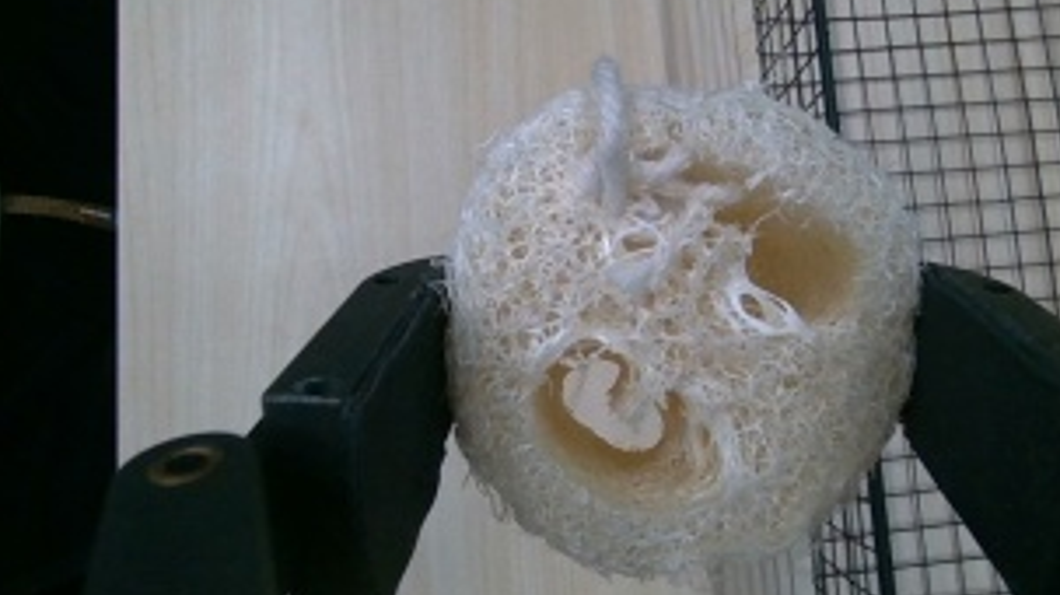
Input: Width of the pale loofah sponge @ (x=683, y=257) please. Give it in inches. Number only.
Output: 2.2
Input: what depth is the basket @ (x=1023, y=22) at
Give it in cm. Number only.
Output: 30.6
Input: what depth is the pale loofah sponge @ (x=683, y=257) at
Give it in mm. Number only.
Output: 85
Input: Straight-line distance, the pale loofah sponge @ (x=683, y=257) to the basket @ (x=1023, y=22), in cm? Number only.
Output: 28.8
